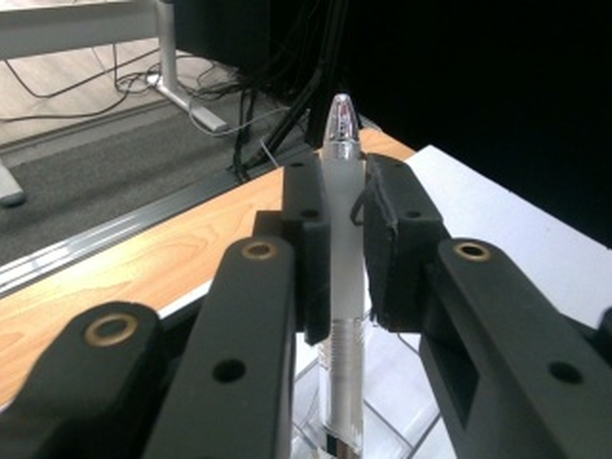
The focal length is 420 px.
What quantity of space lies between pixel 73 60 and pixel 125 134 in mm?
642

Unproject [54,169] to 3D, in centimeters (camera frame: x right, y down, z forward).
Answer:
(-81.2, -19.5, 134.9)

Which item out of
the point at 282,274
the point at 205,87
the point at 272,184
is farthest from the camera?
the point at 205,87

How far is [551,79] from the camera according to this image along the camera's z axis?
1010 mm

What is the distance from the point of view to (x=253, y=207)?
1.505 ft

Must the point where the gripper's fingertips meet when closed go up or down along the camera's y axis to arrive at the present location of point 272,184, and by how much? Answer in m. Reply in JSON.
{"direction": "up", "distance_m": 0.048}

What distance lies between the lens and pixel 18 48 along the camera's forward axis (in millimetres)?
1298

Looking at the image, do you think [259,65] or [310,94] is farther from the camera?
[259,65]

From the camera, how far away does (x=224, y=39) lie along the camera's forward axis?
66.23 inches

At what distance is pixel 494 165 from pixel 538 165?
0.400 feet

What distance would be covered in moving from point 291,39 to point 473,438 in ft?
5.51

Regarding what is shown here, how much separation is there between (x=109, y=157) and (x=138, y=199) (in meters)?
0.25

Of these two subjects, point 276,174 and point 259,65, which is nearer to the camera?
point 276,174

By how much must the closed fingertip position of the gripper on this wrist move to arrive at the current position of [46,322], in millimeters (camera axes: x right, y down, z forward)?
(-208, 77, 216)

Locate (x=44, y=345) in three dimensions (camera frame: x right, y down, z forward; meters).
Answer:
(-0.194, 0.086, 0.311)

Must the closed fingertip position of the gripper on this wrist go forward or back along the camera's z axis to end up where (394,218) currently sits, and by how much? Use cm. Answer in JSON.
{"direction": "back", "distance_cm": 2.4}

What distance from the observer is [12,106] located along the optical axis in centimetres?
155.4

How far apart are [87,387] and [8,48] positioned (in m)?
1.62

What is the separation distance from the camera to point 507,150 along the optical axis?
3.790 feet

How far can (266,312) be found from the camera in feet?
0.21

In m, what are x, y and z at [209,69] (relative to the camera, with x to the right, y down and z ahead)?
(-0.471, -0.783, 2.037)

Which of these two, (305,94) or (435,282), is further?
(305,94)

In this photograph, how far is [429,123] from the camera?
1306 millimetres

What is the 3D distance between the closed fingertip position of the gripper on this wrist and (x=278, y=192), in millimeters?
379

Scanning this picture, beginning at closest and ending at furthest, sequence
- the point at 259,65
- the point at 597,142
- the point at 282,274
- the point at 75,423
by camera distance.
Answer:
the point at 75,423 < the point at 282,274 < the point at 597,142 < the point at 259,65

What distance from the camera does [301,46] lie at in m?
1.55

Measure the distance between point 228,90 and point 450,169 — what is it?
156.1 centimetres
